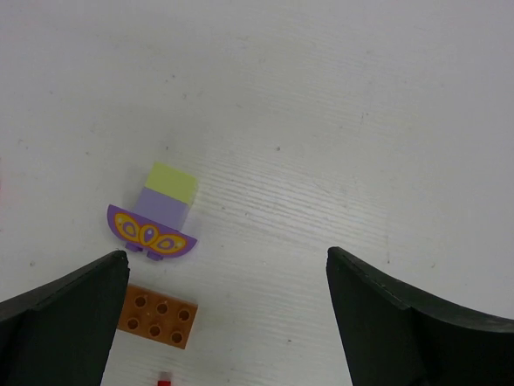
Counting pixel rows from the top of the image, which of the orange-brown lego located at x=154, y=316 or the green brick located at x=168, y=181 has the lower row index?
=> The green brick
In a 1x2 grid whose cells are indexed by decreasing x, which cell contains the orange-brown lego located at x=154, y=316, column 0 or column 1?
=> Column 1
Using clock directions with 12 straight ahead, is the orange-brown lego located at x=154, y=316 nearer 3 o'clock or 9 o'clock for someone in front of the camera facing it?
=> 3 o'clock
